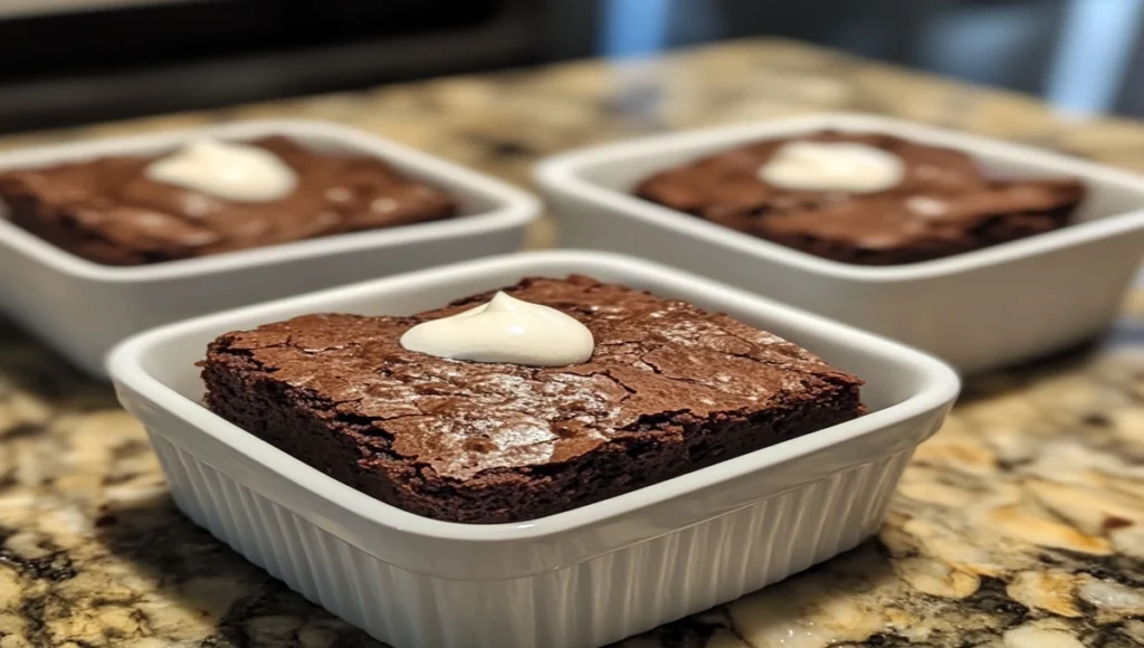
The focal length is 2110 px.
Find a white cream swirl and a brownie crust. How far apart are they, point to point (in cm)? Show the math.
White cream swirl: pixel (505, 335), depth ≈ 33.2 cm
Brownie crust: pixel (517, 409), depth ≈ 31.7 cm
Gap across the image ≈ 1.1 cm
Depth gap = 33.2 − 31.7 = 1.5 cm
Total distance = √(gap across the image² + depth gap²) = √(1.1² + 1.5²) = 1.9 cm
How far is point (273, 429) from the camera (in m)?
0.33
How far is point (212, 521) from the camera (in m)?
0.34
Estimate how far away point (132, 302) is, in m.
0.38
